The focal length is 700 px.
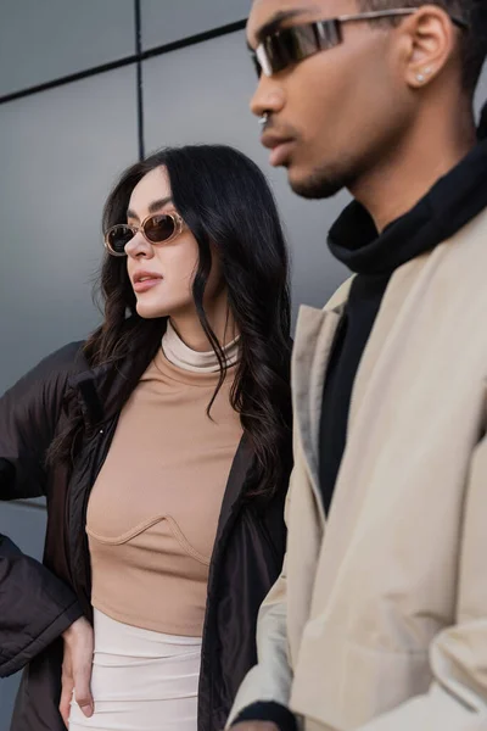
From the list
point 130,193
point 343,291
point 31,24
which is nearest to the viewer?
point 343,291

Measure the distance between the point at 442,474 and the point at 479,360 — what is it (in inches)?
4.2

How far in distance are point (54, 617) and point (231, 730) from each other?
2.51 ft

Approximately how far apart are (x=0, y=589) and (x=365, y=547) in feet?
3.57

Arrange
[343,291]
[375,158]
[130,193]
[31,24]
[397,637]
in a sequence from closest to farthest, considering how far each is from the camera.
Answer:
[397,637] < [375,158] < [343,291] < [130,193] < [31,24]

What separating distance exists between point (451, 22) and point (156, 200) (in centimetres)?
86

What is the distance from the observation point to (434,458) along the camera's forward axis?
0.63 m

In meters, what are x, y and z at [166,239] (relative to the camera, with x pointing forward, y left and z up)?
(1.47, 0.16, 0.27)

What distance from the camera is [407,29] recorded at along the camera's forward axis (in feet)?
2.48

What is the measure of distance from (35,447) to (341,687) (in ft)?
3.50

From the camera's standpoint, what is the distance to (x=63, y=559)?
150 cm

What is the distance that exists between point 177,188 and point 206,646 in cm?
93

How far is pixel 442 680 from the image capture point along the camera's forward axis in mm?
572

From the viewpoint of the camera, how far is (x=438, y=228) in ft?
2.37

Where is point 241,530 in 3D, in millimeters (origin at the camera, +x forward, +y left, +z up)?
(1337, 4, -316)

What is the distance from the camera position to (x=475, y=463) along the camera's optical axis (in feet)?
1.98

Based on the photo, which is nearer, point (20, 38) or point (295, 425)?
point (295, 425)

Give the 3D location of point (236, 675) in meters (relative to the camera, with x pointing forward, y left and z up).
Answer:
(1.27, 0.01, -0.57)

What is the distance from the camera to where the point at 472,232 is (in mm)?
717

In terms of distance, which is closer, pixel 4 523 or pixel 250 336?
pixel 250 336

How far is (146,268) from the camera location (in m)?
1.49

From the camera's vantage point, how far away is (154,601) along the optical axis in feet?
4.43

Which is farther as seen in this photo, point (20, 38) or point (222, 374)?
point (20, 38)
